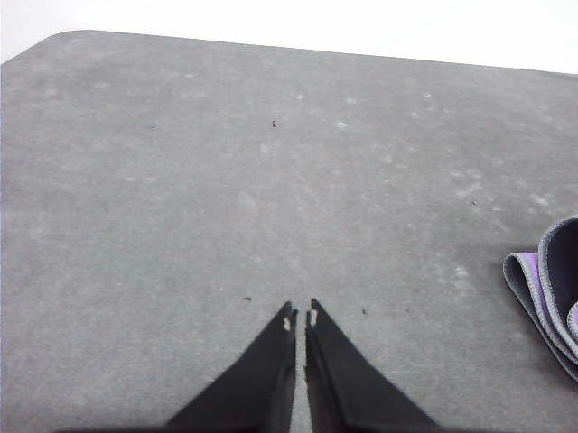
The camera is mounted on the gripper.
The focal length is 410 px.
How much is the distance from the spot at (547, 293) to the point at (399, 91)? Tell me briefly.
It comes to 0.386 m.
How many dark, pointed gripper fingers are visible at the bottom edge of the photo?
There are two dark gripper fingers visible.
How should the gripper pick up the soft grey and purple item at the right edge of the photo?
It should pinch the item gently by its exposed edge and lift it slowly.
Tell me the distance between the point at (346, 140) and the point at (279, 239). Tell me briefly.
I'd say 0.180 m.
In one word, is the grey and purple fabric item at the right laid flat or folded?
Folded
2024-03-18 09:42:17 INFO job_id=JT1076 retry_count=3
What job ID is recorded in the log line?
The recorded job ID is JT1076.
